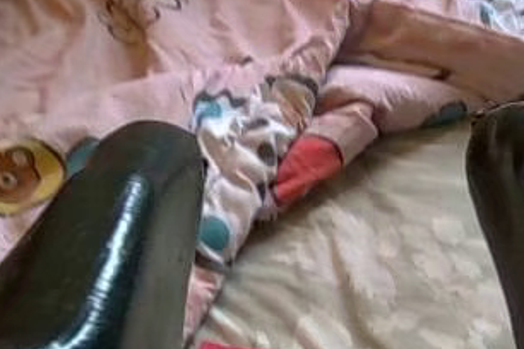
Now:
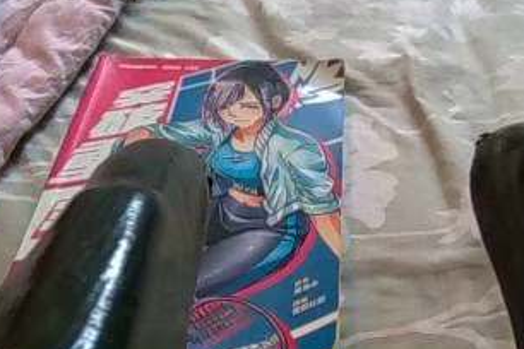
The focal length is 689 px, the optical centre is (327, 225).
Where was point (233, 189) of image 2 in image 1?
out of view
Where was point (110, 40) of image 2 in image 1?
[211, 313]
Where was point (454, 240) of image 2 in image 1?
out of view
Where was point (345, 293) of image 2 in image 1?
out of view
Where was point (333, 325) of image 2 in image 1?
out of view
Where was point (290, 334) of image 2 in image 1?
out of view
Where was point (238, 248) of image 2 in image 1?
out of view
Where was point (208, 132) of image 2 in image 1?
out of view
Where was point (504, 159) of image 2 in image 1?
on the gripper
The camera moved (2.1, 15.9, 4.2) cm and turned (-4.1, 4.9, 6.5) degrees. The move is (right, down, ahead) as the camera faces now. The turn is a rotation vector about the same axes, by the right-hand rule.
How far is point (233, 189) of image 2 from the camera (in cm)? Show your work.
Same point in image 1: out of view, so can't triangulate
Estimated depth ≈ 34.6 cm
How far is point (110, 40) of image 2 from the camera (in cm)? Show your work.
Same point in image 1: (211, 313)
Lens distortion: small
Corrected for the turn = (211, 313) rotated by (4.1, -4.9, -6.5) degrees = (159, 280)
Shift in y = 280 − 40 = 240 px
Pixels from centre = 280 − 225 = 55 px
Depth = (focal length × move down − pixels from centre × move ahead) ÷ shift = (689 × 15.9 − 55 × 4.2) ÷ 240 = (10955.1 − 231) ÷ 240 = 10724.1 ÷ 240 = 44.7 cm
